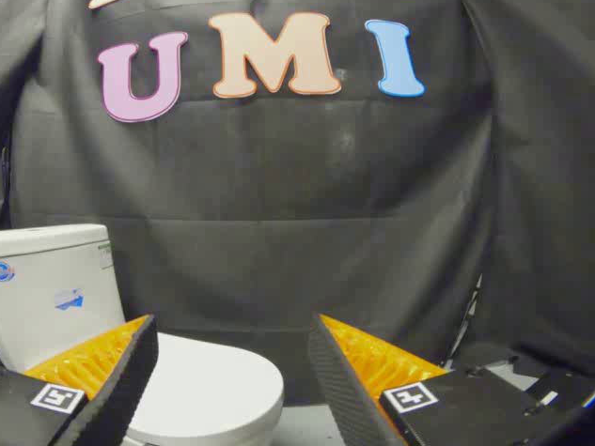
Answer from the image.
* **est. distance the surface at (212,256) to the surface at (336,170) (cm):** 43.0
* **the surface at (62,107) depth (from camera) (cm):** 69.7
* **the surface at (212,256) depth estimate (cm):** 81.8
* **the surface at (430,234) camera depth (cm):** 86.5
